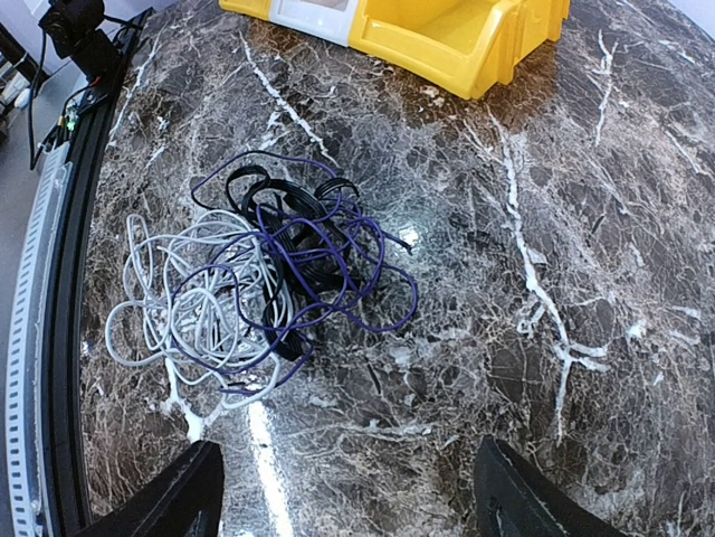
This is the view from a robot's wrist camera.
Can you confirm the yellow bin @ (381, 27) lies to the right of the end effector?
yes
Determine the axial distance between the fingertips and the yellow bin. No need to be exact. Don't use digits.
twenty-five centimetres
